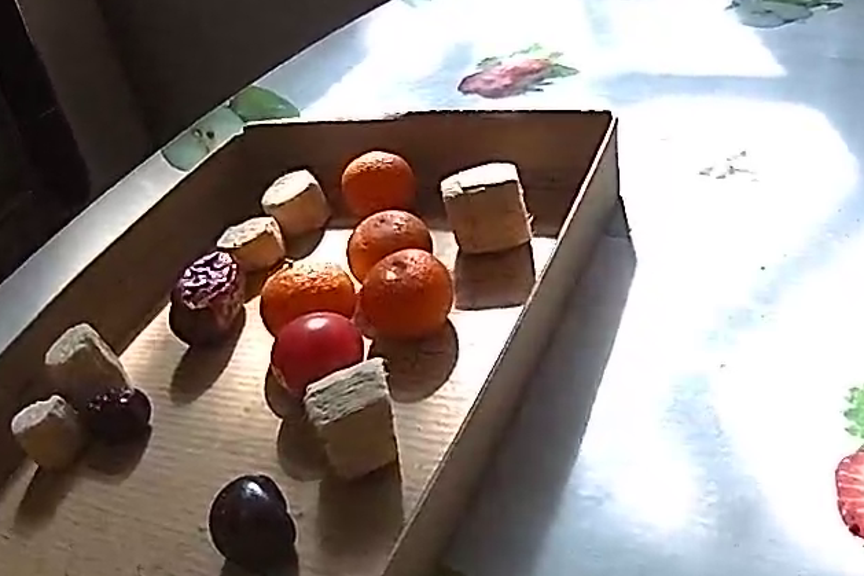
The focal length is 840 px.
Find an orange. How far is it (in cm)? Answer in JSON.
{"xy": [405, 298], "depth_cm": 28.6}
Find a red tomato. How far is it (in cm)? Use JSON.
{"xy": [313, 348], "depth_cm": 26.7}
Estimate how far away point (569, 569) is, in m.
0.220
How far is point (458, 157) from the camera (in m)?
0.370
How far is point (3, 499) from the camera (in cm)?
27.4
